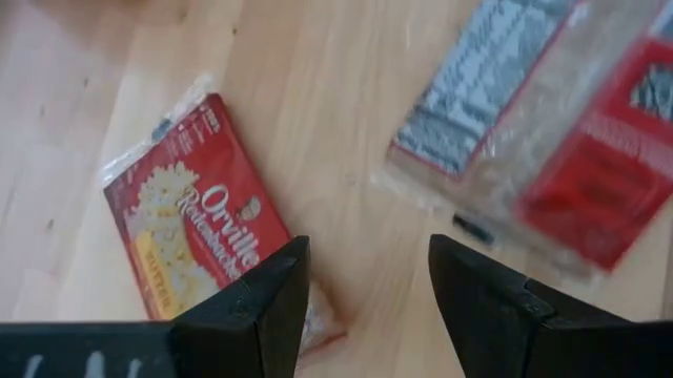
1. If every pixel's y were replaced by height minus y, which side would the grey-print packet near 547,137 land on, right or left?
right
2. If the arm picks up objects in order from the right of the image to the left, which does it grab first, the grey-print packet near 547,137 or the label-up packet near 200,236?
the grey-print packet
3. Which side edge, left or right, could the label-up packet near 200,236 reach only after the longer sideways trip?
right
